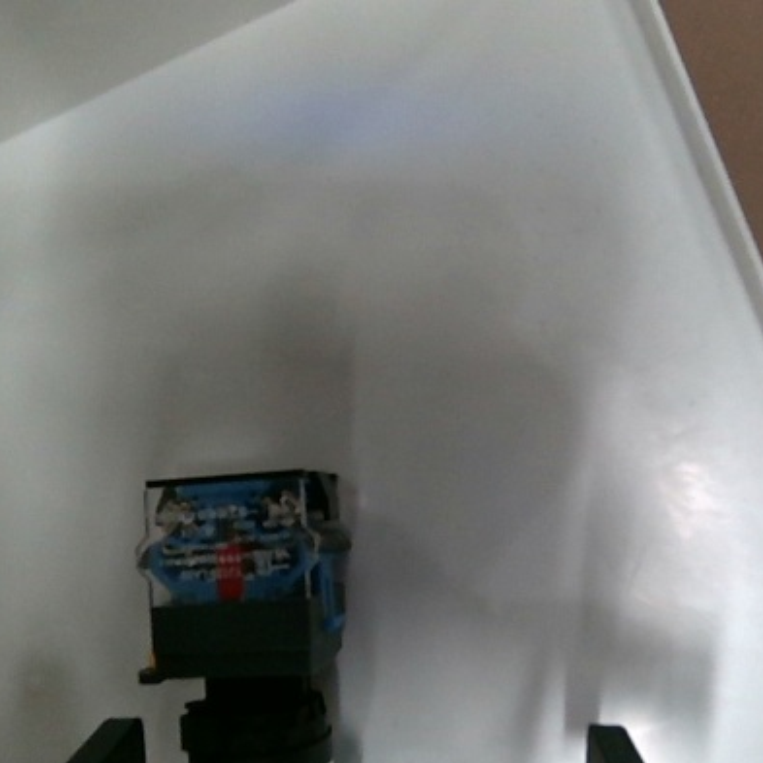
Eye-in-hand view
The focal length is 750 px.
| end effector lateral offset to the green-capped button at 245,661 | 23 millimetres to the left |
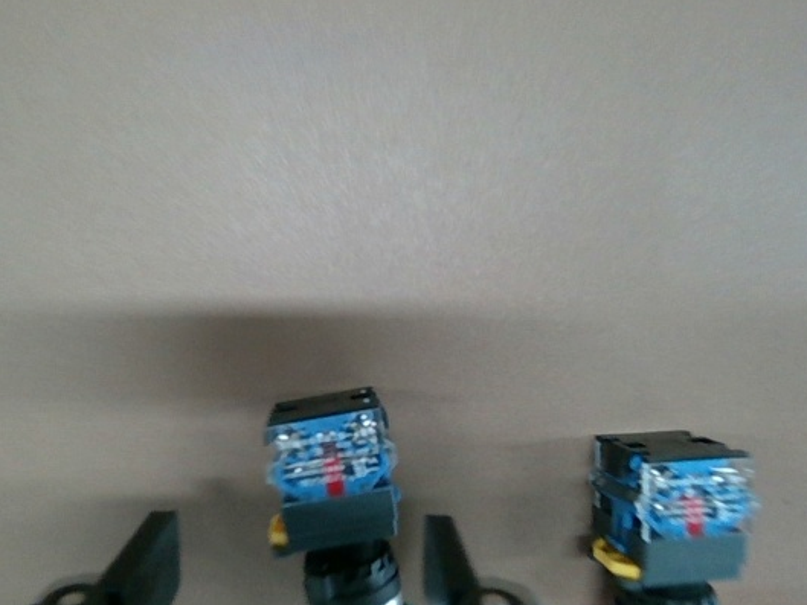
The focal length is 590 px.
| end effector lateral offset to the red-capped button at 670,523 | 107 millimetres to the right |
